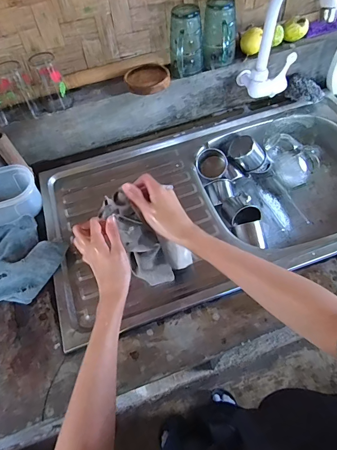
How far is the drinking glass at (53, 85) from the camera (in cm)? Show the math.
Edge pixels: (37, 53), (62, 110)
Actual size ≈ 13.0 cm
Size in pixels = √((62 - 37)² + (110 - 53)²) = 62 px
Focal length ≈ 320 px
Depth = focal length × actual size / size in pixels = 320 × 13.0 / 62 = 67.1 cm
